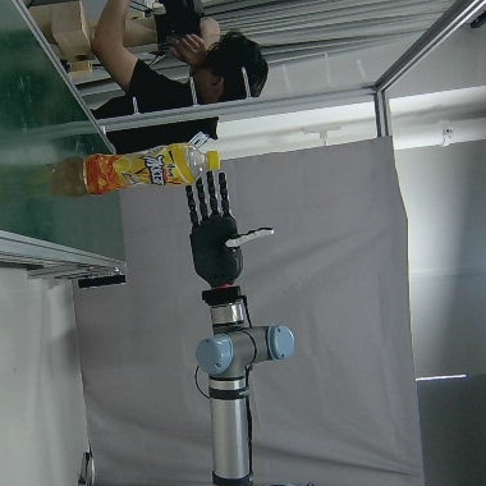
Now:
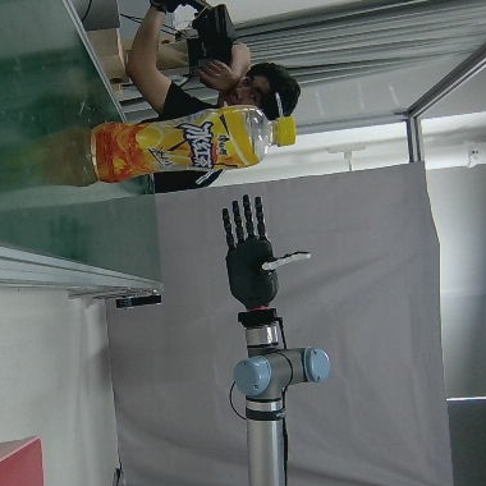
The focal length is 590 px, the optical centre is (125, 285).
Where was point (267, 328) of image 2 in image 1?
[232, 306]
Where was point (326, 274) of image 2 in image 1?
[294, 251]
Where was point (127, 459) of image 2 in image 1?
[96, 443]
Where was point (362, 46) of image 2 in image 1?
[334, 23]
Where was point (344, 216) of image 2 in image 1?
[312, 193]
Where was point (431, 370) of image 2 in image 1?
[400, 346]
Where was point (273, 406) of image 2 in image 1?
[236, 384]
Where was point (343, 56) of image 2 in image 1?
[315, 34]
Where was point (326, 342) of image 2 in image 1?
[295, 320]
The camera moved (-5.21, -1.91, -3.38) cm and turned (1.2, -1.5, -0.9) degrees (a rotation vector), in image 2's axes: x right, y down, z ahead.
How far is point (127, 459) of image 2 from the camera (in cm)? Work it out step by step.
Match in image 1: (96, 443)
Lens distortion: small
Without the rotation = (96, 443) rotated by (-1.2, 1.5, 0.9) degrees = (109, 456)
Parallax in x = 109 − 127 = -18 px
Pixels from centre = 109 − 125 = -16 px
Depth = (focal length × move right − pixels from centre × move ahead) / parallax = (590 × (-5.21) − (-16) × (-3.38)) / (-18) = (-3073.9 − 54.08) / (-18) = -3127.98 / (-18) = 173.8 cm
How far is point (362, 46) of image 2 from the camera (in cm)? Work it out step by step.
Match in image 1: (334, 23)
Lens distortion: small
Without the rotation = (334, 23) rotated by (-1.2, 1.5, 0.9) degrees = (354, 39)
Parallax in x = 354 − 362 = -8 px, too small to triangulate
Estimated depth ≈ 279.1 cm
